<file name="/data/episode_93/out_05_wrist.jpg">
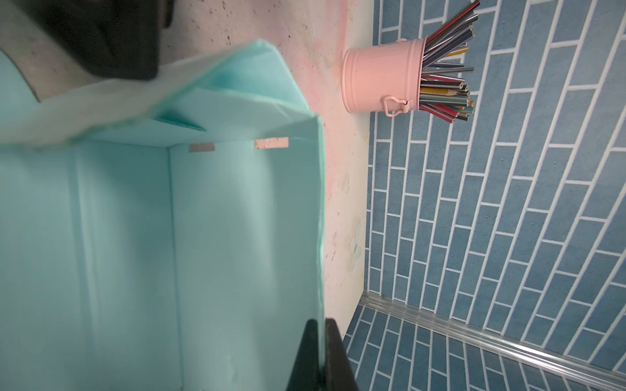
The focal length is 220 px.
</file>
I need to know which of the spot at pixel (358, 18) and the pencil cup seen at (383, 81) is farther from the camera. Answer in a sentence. The spot at pixel (358, 18) lies farther out.
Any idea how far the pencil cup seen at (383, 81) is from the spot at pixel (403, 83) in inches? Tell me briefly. Around 1.2 inches, point to point.
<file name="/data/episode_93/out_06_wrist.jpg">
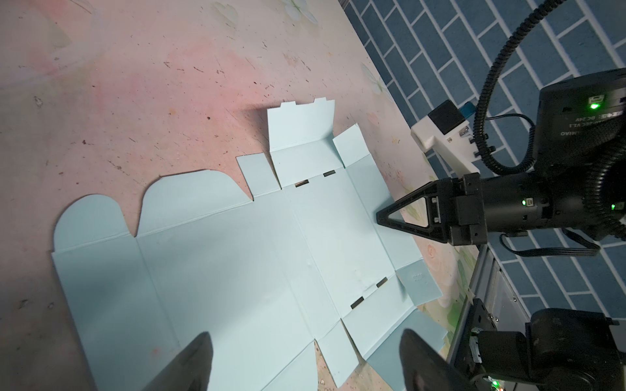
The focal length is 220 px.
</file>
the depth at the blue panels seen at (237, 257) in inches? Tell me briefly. Depth: 7.9 inches.
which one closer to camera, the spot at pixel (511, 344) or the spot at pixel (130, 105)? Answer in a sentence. The closer one is the spot at pixel (130, 105).
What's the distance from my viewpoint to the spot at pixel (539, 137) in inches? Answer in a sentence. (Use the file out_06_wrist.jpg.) It's roughly 7.9 inches from the lens.
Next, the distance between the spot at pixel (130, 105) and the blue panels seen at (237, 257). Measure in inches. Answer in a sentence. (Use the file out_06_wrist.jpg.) It comes to 6.2 inches.
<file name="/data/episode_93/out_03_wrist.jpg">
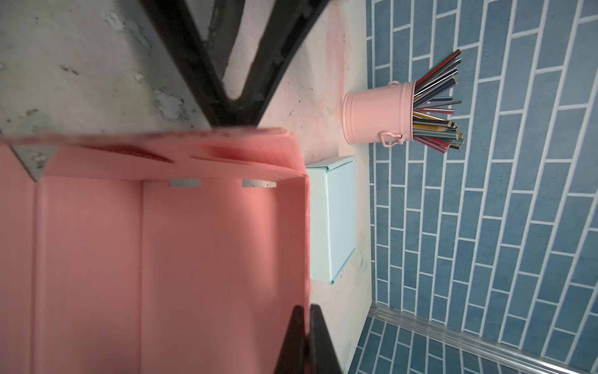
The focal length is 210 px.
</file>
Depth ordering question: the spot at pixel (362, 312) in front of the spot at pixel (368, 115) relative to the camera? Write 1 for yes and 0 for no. 0
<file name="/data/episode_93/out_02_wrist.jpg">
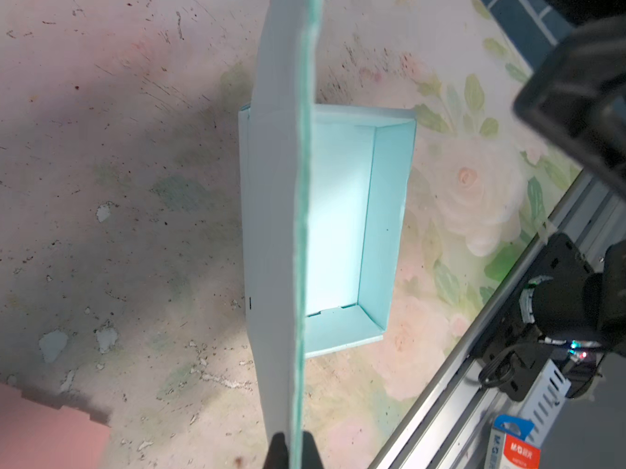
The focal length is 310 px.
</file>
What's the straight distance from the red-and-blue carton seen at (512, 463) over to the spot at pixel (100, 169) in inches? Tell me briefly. Straight line: 17.6 inches.
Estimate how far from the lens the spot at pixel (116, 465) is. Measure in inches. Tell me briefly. Somewhere near 8.1 inches.
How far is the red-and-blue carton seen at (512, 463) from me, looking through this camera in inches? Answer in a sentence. It's roughly 11.4 inches from the lens.
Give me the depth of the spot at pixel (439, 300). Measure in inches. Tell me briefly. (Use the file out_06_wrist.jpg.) Roughly 14.4 inches.
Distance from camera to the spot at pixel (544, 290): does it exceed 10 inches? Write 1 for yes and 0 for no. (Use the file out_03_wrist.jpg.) 1
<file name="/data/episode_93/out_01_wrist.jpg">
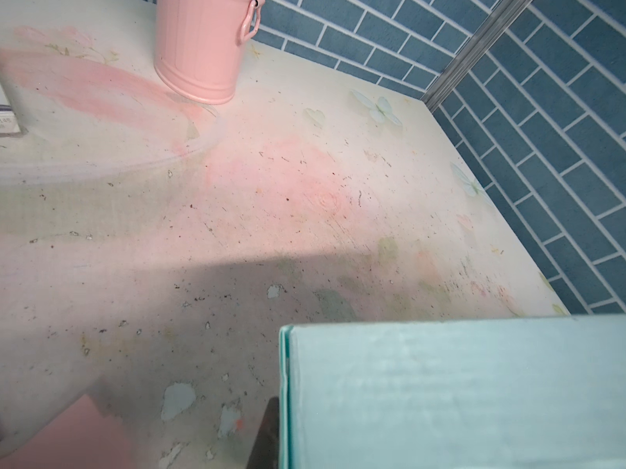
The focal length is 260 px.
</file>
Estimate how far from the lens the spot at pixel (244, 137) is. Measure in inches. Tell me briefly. 12.2 inches or so.
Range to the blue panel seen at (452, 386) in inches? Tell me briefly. 2.8 inches from the camera.
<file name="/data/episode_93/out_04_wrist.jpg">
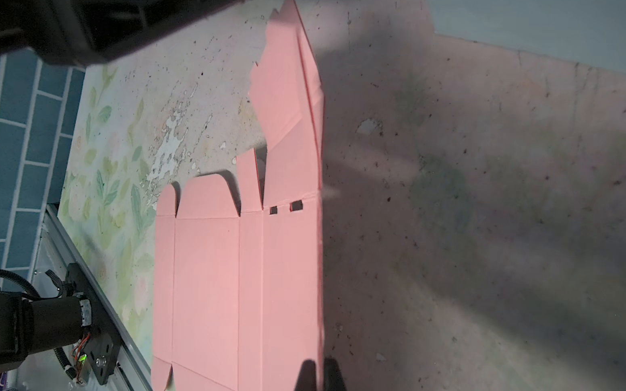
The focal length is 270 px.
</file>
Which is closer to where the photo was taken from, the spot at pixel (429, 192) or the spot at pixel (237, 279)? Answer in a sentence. The spot at pixel (429, 192) is closer to the camera.
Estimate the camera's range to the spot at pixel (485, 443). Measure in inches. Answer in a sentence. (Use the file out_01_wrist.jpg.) That's 2.4 inches.
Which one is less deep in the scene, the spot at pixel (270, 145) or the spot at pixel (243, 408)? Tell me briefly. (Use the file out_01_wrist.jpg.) Closer: the spot at pixel (243, 408)
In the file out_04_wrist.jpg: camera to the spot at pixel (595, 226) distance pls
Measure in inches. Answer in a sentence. It's roughly 4.6 inches from the lens.
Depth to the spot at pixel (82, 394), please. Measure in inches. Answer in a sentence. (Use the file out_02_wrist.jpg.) It's roughly 8.3 inches from the lens.
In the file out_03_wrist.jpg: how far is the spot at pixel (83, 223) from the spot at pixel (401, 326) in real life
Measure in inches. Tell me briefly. Approximately 32.9 inches.
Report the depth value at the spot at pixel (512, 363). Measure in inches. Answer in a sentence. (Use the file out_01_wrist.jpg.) The depth is 3.1 inches.
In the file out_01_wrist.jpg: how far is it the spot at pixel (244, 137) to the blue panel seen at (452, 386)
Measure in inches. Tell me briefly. Around 11.9 inches.
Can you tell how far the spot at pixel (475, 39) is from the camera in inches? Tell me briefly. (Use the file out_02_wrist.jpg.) Estimated at 18.0 inches.
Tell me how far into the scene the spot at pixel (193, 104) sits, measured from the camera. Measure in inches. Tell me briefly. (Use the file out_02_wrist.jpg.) 11.8 inches or so.
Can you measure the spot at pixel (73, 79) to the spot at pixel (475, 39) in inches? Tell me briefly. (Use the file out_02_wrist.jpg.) Roughly 18.7 inches.
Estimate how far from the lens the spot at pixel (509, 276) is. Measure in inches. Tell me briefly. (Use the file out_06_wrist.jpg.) Roughly 22.4 inches.
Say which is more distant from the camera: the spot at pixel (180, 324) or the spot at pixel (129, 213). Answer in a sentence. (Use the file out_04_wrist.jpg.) I think the spot at pixel (129, 213).
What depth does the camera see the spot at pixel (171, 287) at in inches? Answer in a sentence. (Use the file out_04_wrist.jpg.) I'd say 11.2 inches.
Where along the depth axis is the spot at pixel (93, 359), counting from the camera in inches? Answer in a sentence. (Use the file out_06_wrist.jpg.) The depth is 5.1 inches.
